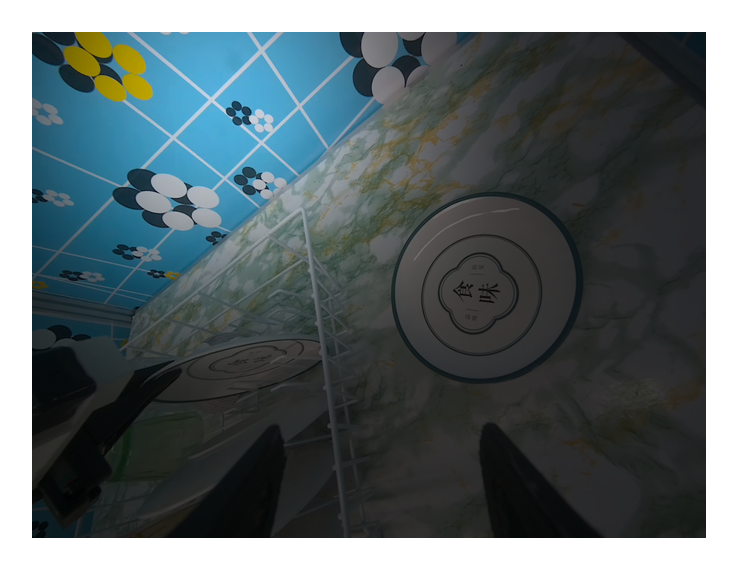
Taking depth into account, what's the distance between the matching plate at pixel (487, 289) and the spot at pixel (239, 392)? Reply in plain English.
Measured in 3D, the distance from the matching plate at pixel (487, 289) to the spot at pixel (239, 392) is 13.3 inches.

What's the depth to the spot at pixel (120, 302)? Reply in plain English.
The spot at pixel (120, 302) appears at a camera distance of 32.4 inches.

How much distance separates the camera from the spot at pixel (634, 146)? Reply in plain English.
Measured from the camera, the spot at pixel (634, 146) is 9.4 inches away.

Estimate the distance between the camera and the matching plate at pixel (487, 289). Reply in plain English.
The matching plate at pixel (487, 289) sits 10.6 inches from the camera.

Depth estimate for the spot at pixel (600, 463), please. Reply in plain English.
The image puts the spot at pixel (600, 463) at a depth of 7.9 inches.

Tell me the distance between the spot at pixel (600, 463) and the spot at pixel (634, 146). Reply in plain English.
Straight-line distance, the spot at pixel (600, 463) to the spot at pixel (634, 146): 9.9 inches.

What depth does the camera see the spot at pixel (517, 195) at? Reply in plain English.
In this image, the depth of the spot at pixel (517, 195) is roughly 10.4 inches.

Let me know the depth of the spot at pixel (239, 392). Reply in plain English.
Relative to the camera, the spot at pixel (239, 392) sits at a depth of 15.4 inches.

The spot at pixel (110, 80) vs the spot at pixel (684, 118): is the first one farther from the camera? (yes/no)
yes

